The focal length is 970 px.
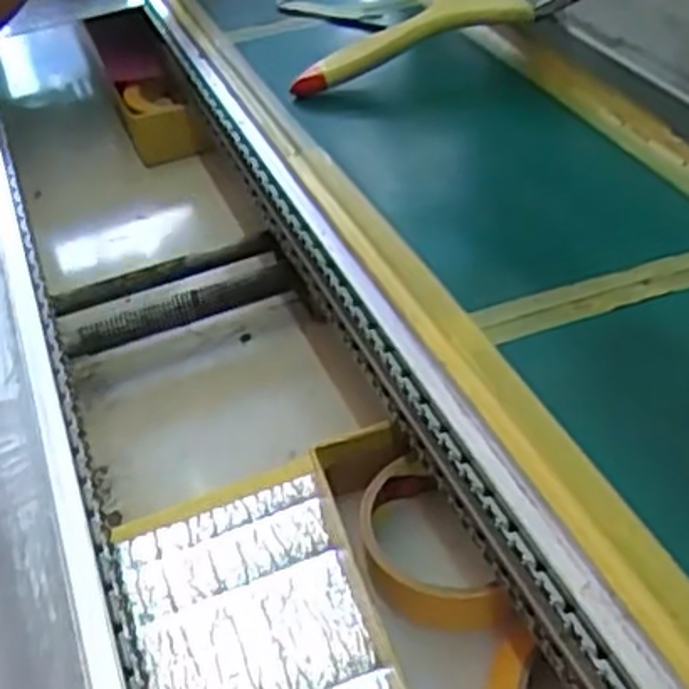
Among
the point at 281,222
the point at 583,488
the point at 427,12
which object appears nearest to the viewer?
the point at 583,488

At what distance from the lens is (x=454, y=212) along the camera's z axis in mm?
514

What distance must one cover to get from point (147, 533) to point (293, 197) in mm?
202

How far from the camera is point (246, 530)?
19.49 inches

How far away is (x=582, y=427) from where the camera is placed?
379 mm

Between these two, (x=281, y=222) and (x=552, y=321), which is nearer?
(x=552, y=321)

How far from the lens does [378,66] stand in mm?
624

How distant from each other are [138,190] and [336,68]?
25.2 cm

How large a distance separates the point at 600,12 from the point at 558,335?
1.179 ft

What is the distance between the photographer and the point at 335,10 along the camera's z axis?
727 mm

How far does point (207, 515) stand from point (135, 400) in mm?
129

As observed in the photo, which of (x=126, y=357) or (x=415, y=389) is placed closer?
(x=415, y=389)

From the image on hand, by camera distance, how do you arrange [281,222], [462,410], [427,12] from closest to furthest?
[462,410]
[281,222]
[427,12]

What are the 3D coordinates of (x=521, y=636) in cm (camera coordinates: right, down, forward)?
(7.3, 12.0, 40.6)

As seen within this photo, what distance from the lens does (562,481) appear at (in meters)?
0.355

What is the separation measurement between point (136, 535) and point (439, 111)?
0.318 meters

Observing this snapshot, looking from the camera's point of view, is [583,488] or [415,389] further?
[415,389]

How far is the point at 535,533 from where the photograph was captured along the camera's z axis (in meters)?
0.352

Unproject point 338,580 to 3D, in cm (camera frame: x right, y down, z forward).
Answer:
(-0.3, 11.2, 46.6)

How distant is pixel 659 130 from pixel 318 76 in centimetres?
21.8

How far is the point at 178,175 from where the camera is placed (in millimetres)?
805

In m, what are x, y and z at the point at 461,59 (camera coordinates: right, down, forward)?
(0.077, -0.188, 0.634)

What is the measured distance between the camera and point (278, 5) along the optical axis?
0.754 meters
